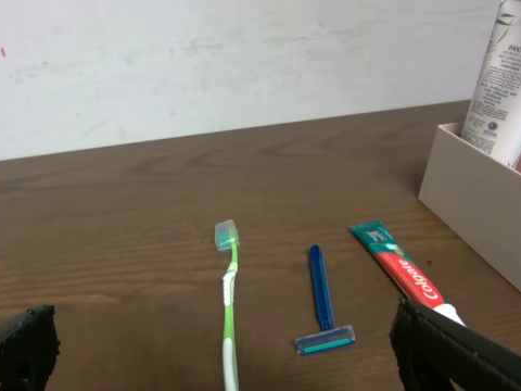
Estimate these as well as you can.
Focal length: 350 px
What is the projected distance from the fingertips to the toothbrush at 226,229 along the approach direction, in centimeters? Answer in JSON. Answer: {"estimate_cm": 24.9}
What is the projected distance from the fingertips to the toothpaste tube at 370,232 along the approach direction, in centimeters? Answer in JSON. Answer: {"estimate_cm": 22.8}
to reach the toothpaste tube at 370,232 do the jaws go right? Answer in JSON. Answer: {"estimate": true}
